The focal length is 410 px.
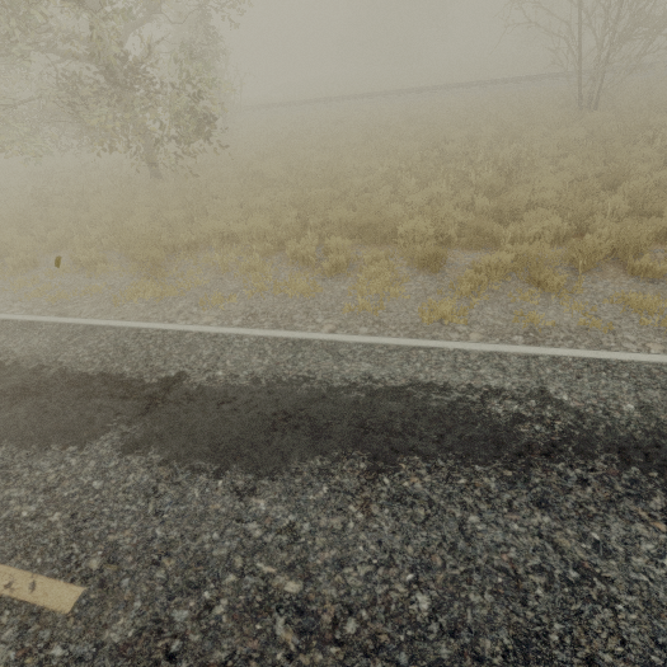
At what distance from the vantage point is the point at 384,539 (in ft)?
9.83

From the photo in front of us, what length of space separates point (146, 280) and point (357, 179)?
640 cm

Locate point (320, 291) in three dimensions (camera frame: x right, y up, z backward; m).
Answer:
(-0.23, 0.70, -6.91)

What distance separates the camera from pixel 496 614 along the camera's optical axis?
2542mm

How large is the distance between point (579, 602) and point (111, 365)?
540 cm

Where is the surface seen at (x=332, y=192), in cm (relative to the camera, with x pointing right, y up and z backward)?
(-6, 364, -1071)

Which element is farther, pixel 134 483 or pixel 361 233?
pixel 361 233

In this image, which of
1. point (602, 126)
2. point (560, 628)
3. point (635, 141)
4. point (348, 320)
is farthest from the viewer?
point (602, 126)

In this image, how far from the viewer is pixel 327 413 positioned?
4.18m

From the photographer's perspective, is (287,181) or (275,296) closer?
(275,296)

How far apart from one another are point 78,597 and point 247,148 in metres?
18.2

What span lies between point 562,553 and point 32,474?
180 inches

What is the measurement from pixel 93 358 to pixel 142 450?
2212mm

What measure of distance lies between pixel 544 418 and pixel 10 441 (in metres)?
5.45

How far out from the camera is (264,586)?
277cm

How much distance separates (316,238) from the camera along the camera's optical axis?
8.77 m

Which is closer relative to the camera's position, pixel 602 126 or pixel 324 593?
pixel 324 593

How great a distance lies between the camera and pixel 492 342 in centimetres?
529

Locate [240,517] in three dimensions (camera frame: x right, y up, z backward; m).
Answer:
(-0.76, -1.50, -3.22)

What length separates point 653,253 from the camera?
7051 mm

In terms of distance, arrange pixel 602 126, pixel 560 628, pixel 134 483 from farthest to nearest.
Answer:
pixel 602 126 > pixel 134 483 > pixel 560 628

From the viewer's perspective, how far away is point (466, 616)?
2.54 meters
